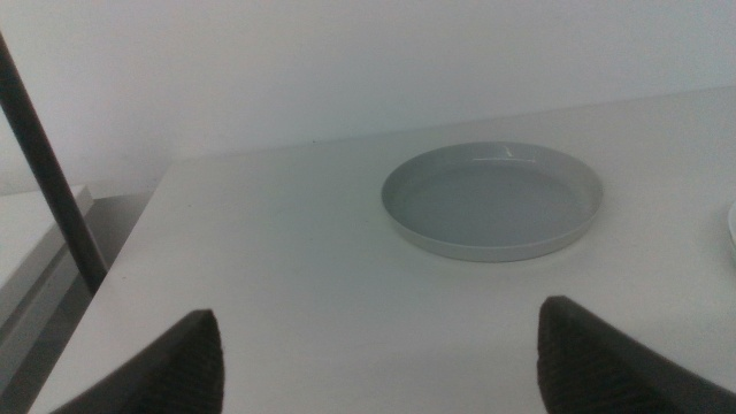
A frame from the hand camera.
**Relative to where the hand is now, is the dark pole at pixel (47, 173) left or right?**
left

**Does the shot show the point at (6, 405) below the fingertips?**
yes

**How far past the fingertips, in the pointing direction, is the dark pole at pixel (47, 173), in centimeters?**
27.5 cm

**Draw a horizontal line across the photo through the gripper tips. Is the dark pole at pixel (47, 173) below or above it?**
above

